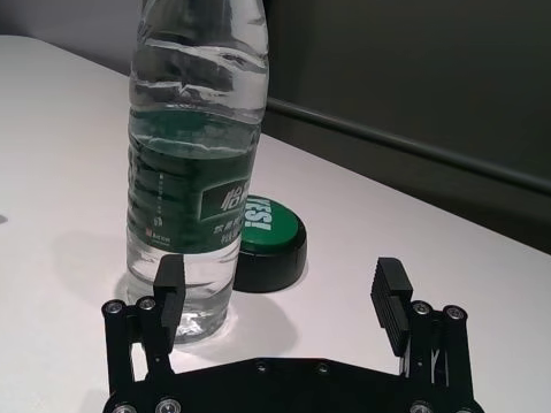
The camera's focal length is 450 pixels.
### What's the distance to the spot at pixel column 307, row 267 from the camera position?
31.5 cm or so.

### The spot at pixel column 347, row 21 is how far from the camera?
Estimated at 86.7 cm.

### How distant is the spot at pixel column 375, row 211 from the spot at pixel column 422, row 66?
Close to 53.1 cm.

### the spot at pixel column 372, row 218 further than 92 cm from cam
nope

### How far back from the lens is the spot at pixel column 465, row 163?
That's 67.8 cm.

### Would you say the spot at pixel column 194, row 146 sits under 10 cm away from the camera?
nope

